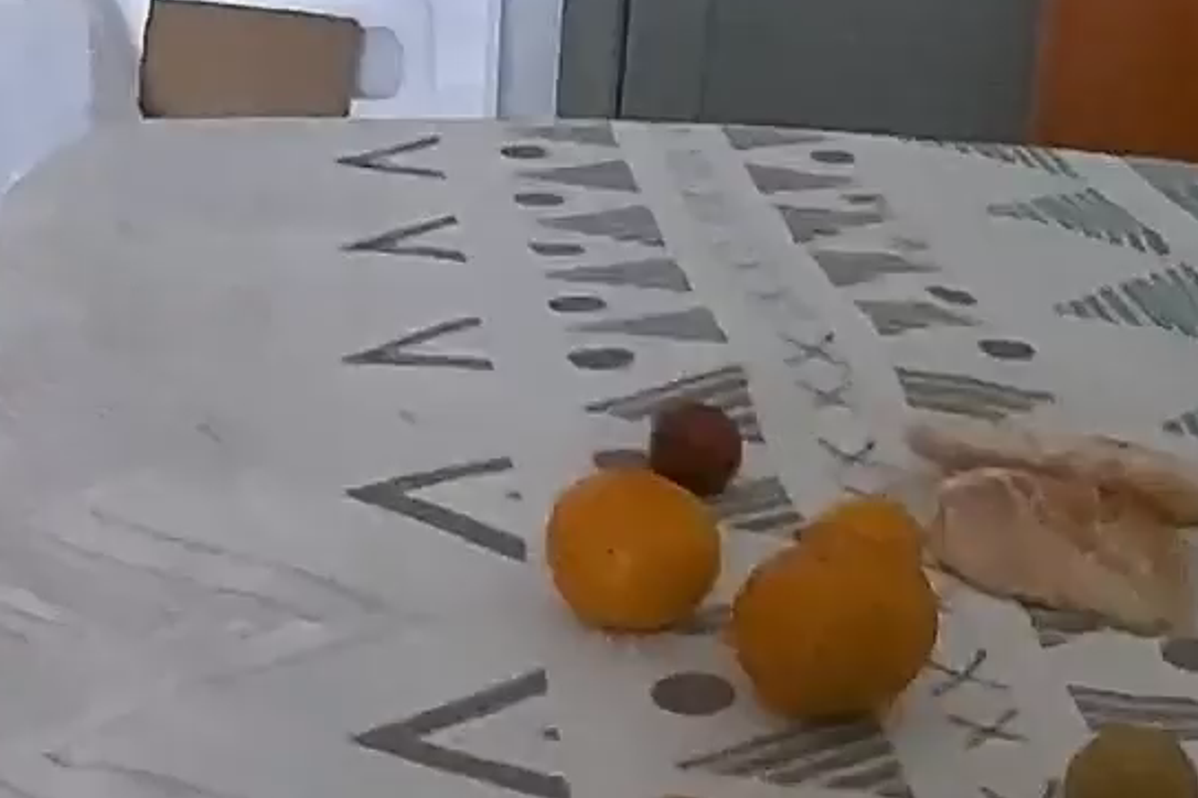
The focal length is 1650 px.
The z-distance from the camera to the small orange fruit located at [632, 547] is 36.2 centimeters.
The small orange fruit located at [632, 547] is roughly 3.9 centimeters across.
